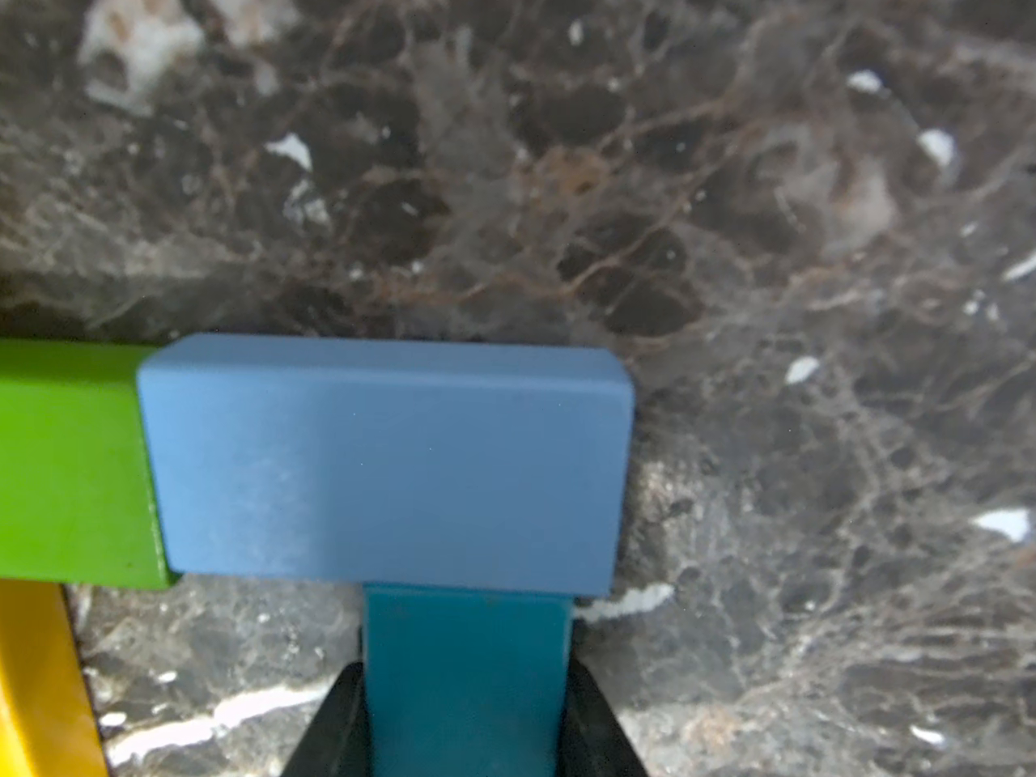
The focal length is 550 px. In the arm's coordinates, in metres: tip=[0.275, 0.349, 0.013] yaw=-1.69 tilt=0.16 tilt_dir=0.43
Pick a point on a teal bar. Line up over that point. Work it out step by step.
Teal bar: at (467, 711)
Spot straight below the gripper: (462, 675)
Offset right in the picture ≈ 0.001 m
Offset up in the picture ≈ 0.008 m, after correcting for the viewing angle (in raw pixels, the point is below the landing spot)
Picture right, in the arm's axes = (cos(yaw), sin(yaw)) = (cos(-1.69), sin(-1.69)) = (-0.119, -0.993)
Picture up, in the arm's axes = (-sin(yaw), cos(yaw)) = (0.993, -0.119)
Move = offset right × picture right + offset up × picture up = 0.001 × (-0.119, -0.993) + 0.008 × (0.993, -0.119) = (0.008, -0.002) m
New position = tip + move = (0.275, 0.349) + (0.008, -0.002) = (0.283, 0.347) m
Distance to move = √(0.008² + (-0.002)²) = 0.008 m
Lined up before the move (within 0.02 m)? 0.008 < 0.02, so yes
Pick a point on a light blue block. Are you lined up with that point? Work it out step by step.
Light blue block: at (386, 466)
Spot straight below the gripper: (462, 675)
Offset right in the picture ≈ -0.009 m
Offset up in the picture ≈ 0.045 m
Picture right, in the arm's axes = (cos(yaw), sin(yaw)) = (cos(-1.69), sin(-1.69)) = (-0.119, -0.993)
Picture up, in the arm's axes = (-sin(yaw), cos(yaw)) = (0.993, -0.119)
Move = offset right × picture right + offset up × picture up = -0.009 × (-0.119, -0.993) + 0.045 × (0.993, -0.119) = (0.046, 0.004) m
New position = tip + move = (0.275, 0.349) + (0.046, 0.004) = (0.321, 0.353) m
Distance to move = √(0.046² + 0.004²) = 0.046 m
Lined up (within 0.02 m)? 0.046 ≥ 0.02, so no
